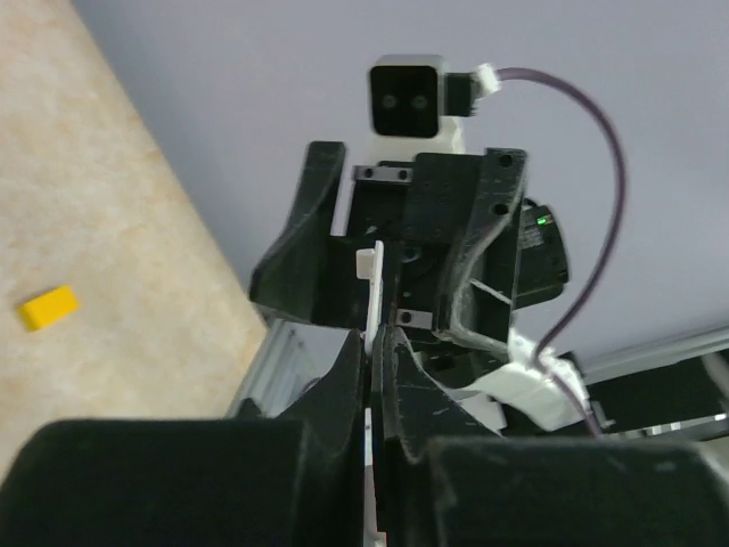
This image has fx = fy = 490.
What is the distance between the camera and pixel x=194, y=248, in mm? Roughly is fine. about 695 mm
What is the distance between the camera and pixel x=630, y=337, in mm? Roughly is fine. about 828 mm
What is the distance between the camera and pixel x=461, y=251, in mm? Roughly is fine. about 199 mm
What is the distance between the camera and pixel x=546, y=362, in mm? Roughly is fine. about 470 mm
